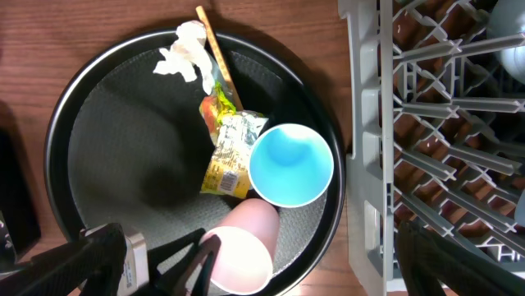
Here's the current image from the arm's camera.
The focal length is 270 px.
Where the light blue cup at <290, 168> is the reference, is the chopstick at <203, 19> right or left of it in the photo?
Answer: left
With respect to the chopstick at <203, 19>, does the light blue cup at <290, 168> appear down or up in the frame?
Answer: down
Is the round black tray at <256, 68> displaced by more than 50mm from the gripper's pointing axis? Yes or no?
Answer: no
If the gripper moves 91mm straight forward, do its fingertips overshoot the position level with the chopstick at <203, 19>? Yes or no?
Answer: no
